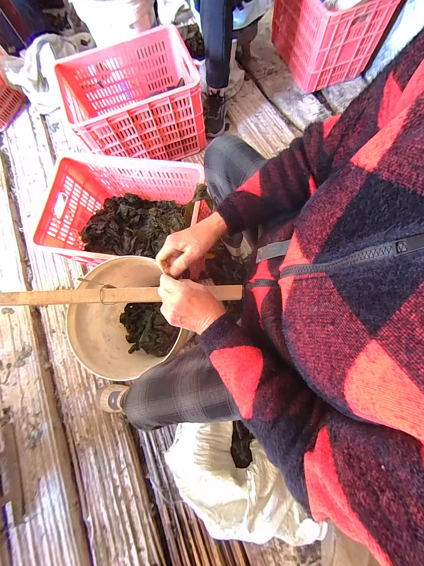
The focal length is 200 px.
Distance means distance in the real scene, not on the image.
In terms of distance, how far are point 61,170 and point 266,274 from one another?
804 millimetres

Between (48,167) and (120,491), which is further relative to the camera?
(48,167)

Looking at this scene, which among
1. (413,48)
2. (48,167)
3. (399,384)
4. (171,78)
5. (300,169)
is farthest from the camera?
(48,167)

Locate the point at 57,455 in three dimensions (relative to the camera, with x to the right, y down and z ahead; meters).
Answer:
(-0.574, 0.641, 0.800)

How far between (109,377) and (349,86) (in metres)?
1.732

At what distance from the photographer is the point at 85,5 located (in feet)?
2.344

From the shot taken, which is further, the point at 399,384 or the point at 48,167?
the point at 48,167

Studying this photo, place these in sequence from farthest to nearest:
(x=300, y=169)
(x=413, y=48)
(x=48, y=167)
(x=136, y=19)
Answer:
(x=48, y=167), (x=136, y=19), (x=300, y=169), (x=413, y=48)

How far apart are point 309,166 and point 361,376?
316 mm

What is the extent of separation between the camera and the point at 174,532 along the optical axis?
738mm

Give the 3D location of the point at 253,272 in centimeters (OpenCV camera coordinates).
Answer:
(9.0, -2.6, 41.0)

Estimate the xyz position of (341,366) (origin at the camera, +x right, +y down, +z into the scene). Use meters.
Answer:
(0.110, 0.070, 0.166)

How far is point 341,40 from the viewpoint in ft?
2.670

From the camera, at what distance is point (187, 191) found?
0.769 m

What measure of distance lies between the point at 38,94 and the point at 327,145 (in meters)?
1.521

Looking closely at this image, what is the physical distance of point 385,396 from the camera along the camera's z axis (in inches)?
5.22

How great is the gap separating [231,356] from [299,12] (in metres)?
1.549

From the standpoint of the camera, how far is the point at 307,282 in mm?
210

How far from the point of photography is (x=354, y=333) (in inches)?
6.22

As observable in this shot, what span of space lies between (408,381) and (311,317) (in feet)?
0.267

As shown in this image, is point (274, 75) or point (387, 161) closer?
point (387, 161)

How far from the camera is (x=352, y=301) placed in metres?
0.163

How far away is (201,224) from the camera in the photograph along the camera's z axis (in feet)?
1.148
